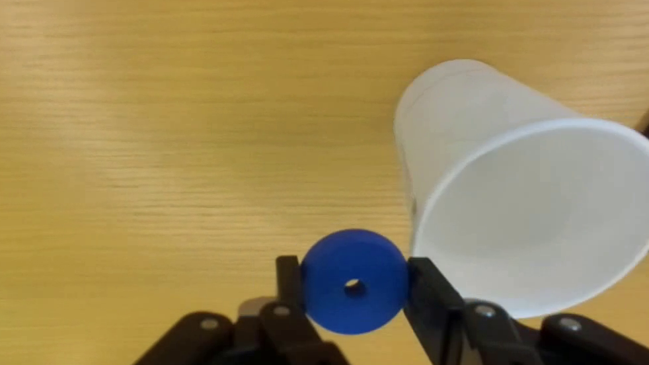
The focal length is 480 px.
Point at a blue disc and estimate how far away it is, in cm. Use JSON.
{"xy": [355, 266], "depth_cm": 16.0}
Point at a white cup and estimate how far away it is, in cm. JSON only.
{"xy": [532, 196], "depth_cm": 21.0}
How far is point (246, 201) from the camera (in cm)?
29.8
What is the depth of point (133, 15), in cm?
23.6
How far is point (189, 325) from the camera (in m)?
0.117
